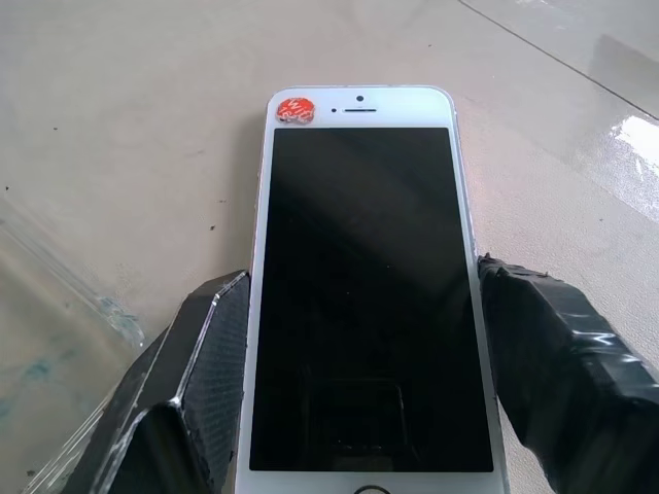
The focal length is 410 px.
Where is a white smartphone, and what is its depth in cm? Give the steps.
Position in the image: (363, 298)
Edge pixels: (250, 289), (479, 289)
Size in the image = 479 - 250 = 229 px
Real size: about 5.4 cm
Distance from the camera = focal length * real size / size in the image = 410 * 5.4 / 229 = 9.7 cm
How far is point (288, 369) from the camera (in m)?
0.087
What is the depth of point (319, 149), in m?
0.115
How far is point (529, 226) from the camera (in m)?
0.107
